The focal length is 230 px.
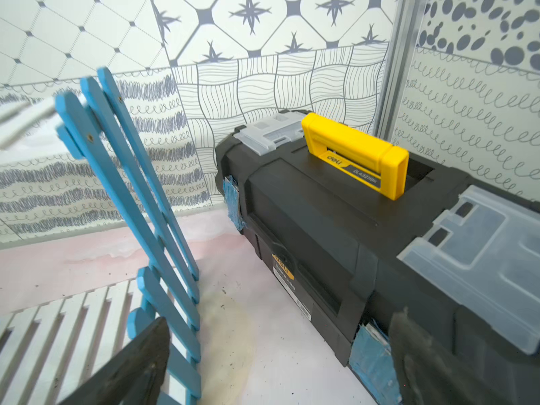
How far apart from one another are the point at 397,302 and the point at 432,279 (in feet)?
0.10

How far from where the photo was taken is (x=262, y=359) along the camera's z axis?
0.29 meters

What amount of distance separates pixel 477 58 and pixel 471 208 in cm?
21.5

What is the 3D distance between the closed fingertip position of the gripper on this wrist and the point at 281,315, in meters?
0.26

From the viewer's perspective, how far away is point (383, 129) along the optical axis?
1.560 ft

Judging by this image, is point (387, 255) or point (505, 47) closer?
point (387, 255)

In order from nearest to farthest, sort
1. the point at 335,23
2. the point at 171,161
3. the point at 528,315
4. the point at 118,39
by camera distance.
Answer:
1. the point at 528,315
2. the point at 118,39
3. the point at 335,23
4. the point at 171,161

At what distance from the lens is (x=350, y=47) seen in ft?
1.29

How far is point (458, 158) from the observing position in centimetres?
34.4

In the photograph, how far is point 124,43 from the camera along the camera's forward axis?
0.34 m

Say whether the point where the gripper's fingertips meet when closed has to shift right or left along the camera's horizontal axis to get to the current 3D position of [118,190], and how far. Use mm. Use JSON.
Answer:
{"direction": "left", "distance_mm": 123}

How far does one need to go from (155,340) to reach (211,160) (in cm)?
41.4

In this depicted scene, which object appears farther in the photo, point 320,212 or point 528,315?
point 320,212

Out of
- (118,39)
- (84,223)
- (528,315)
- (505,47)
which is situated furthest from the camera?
(84,223)

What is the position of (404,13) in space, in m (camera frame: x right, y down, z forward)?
(0.226, -0.296, 0.370)

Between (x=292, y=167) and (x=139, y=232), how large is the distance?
17.3 cm

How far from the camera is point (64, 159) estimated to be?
423 mm

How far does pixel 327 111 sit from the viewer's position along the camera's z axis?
17.87 inches

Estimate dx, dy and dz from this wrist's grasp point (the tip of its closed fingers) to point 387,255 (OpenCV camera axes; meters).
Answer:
(0.089, -0.011, 0.080)

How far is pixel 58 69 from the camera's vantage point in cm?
35.1

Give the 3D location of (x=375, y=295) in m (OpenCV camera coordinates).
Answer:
(0.081, 0.066, 0.172)

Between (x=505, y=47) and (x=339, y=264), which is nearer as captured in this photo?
(x=339, y=264)

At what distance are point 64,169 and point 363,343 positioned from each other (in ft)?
1.80

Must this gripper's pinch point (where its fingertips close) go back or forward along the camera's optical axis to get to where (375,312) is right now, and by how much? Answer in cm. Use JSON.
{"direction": "forward", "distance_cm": 8.2}

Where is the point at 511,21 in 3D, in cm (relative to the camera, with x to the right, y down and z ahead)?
(27.1, -18.8, 24.2)

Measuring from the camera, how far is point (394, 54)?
401mm

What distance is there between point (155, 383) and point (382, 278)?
15.1 centimetres
